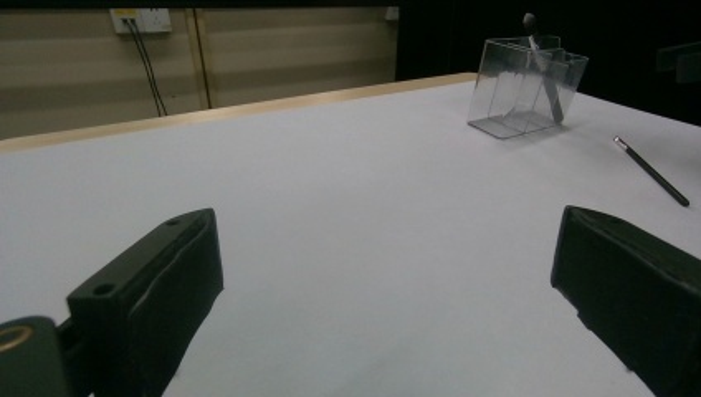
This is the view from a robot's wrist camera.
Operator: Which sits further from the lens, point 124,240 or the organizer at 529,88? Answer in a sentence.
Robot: I'd go with the organizer at 529,88.
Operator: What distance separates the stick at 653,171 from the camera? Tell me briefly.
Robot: Estimated at 36.7 cm.
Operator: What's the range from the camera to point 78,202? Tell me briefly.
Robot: 27.7 cm from the camera.
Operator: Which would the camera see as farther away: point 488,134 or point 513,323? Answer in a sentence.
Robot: I'd go with point 488,134.
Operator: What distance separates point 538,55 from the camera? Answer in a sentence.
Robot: Point 538,55 sits about 37.4 cm away.
